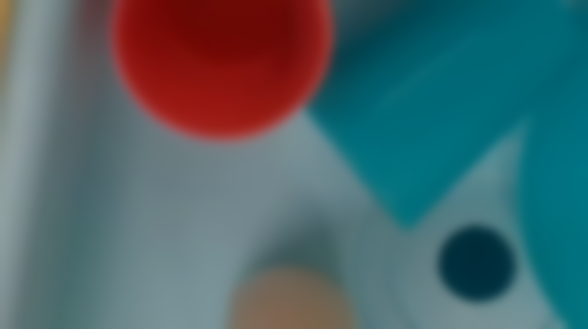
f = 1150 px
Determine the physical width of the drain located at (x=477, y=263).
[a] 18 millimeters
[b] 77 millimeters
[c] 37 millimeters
[a] 18 millimeters
